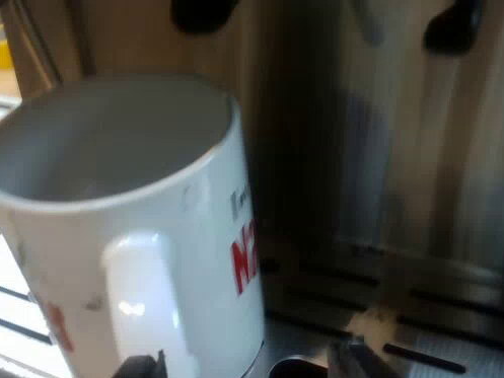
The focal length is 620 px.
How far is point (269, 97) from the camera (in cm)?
26.2
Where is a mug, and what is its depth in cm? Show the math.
Location: (112, 177)
Opposite edges: (47, 320), (251, 217)
Size in pixels = √((251 − 47)² + (320 − 217)²) = 229 px
Actual size ≈ 7.4 cm
Depth = focal length × actual size / size in pixels = 620 × 7.4 / 229 = 20.0 cm
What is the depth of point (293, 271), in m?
0.279
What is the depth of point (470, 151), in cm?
22.9
